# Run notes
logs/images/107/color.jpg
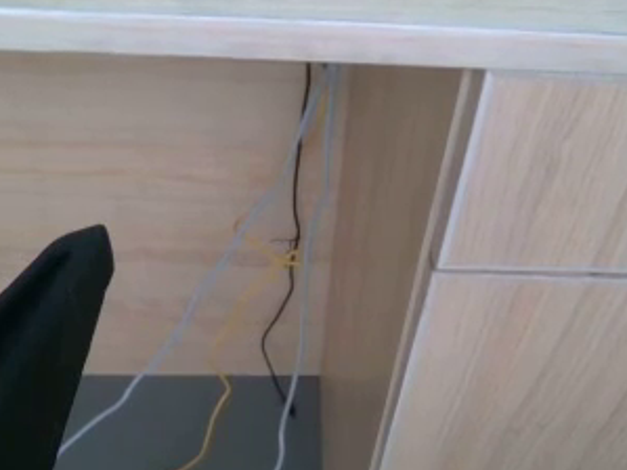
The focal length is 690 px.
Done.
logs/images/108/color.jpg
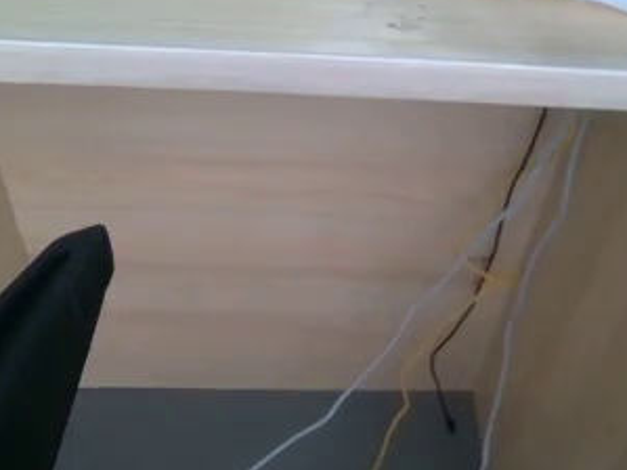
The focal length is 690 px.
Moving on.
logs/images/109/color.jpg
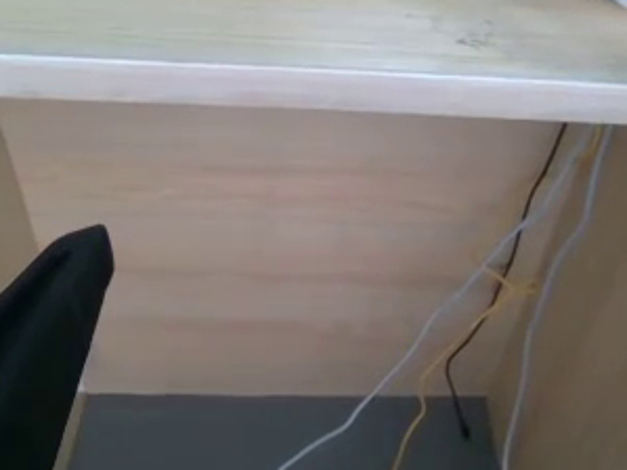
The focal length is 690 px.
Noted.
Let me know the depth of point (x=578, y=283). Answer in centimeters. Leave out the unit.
87.9
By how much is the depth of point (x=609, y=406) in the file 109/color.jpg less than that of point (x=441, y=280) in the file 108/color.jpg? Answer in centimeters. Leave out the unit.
24.6
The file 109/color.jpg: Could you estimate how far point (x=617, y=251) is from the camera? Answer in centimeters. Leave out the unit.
78.3
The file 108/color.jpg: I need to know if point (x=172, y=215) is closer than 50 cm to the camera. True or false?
False.
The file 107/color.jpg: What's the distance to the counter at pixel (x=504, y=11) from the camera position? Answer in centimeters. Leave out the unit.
31.2
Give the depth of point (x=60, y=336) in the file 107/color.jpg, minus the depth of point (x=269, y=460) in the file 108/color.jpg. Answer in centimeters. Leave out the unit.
-102.3
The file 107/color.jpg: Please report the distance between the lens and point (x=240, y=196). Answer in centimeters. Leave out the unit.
95.4
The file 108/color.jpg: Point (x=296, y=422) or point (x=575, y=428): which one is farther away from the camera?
point (x=296, y=422)
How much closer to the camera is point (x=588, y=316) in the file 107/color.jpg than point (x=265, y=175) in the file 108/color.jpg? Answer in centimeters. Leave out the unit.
49.2
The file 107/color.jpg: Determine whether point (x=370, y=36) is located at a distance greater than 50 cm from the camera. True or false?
False.
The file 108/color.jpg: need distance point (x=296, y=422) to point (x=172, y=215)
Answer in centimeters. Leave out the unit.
44.3
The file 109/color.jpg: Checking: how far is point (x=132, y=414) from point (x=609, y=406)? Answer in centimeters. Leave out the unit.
76.4
